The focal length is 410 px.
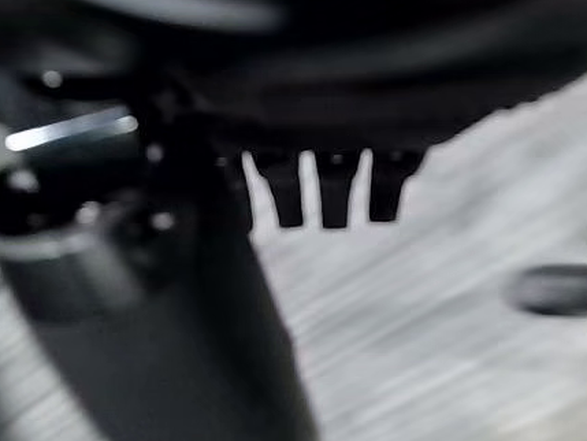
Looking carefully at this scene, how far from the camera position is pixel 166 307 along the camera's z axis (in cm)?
6.1

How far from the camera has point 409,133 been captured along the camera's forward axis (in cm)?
8.0

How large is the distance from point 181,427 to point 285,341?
0.024 meters

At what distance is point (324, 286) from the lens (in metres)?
0.684

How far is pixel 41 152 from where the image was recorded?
0.065 metres

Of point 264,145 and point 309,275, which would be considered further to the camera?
point 309,275

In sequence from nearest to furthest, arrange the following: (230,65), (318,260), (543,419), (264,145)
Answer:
(230,65), (264,145), (543,419), (318,260)

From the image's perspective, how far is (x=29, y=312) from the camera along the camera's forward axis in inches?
2.33

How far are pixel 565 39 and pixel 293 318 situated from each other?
683 mm

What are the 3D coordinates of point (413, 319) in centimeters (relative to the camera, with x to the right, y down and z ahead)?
(18.4, 15.2, 61.2)

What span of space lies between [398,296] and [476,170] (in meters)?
0.221

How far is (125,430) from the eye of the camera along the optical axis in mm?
66

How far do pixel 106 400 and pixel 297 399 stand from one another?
0.116 feet

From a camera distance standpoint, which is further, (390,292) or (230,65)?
(390,292)

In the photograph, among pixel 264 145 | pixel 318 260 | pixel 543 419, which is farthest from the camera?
pixel 318 260

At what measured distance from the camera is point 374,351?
63.6cm

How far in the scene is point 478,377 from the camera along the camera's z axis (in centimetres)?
56.7

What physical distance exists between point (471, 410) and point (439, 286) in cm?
18.0

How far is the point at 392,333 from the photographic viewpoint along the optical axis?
2.053 feet

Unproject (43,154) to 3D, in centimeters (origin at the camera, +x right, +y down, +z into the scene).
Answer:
(-3.7, -1.0, 6.5)

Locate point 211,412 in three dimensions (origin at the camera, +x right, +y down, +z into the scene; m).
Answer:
(-0.014, 0.032, 0.068)

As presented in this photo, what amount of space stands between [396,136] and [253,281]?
4.0cm

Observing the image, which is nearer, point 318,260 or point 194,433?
point 194,433
